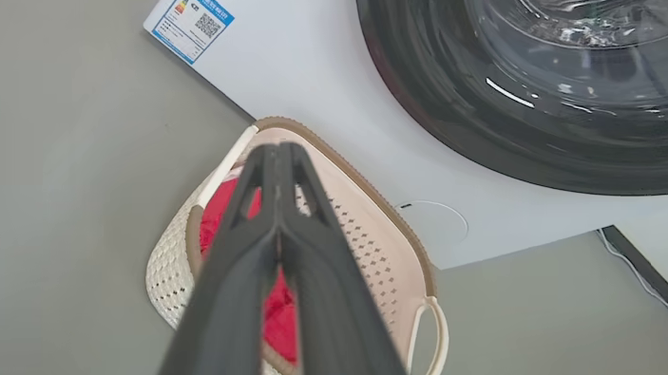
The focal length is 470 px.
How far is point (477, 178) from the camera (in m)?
0.615
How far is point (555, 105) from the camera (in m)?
0.506
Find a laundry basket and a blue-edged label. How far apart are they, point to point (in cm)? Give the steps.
Laundry basket: at (389, 254), depth ≈ 56.6 cm
Blue-edged label: at (195, 22), depth ≈ 61.0 cm
Gap in the image plane ≈ 38.1 cm
Depth gap = 61.0 − 56.6 = 4.4 cm
Distance = √(gap in the image plane² + depth gap²) = √(38.1² + 4.4²) = 38.4 cm
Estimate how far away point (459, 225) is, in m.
0.685
